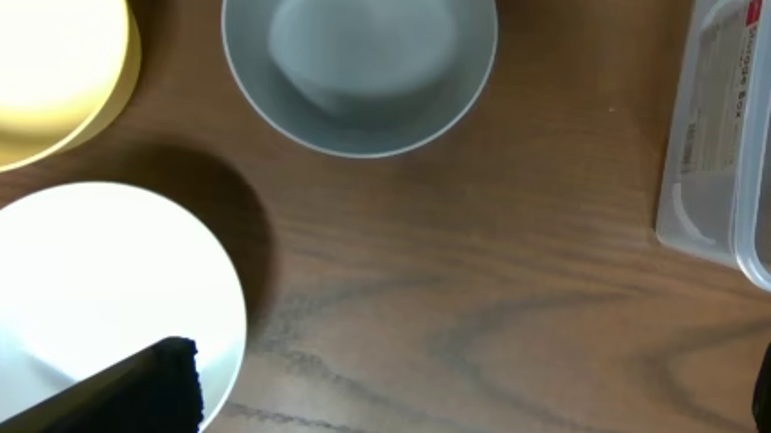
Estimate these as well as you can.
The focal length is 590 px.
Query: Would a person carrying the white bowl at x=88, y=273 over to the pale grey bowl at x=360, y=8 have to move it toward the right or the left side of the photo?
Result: right
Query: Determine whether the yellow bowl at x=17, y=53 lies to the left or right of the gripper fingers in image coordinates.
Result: left
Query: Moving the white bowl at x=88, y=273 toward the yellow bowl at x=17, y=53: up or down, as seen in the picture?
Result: up
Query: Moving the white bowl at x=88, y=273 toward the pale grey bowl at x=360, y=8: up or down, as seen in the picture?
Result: up
